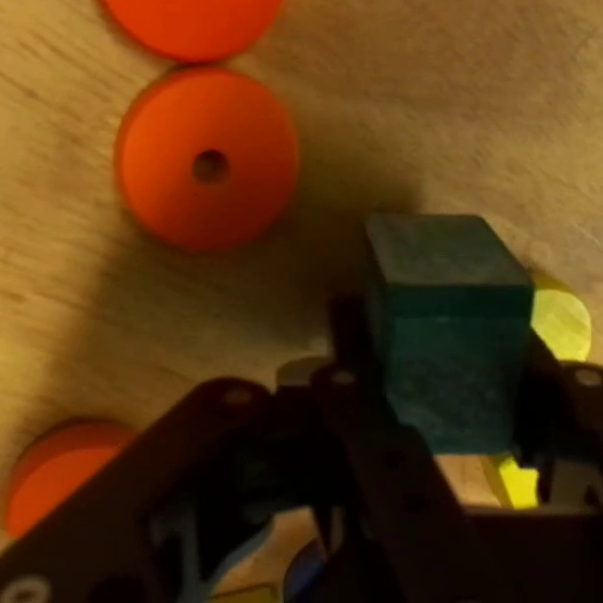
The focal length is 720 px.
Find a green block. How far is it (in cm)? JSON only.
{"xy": [451, 289], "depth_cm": 13.2}
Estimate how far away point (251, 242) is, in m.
0.164
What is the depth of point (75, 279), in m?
0.156
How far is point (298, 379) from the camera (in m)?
0.148
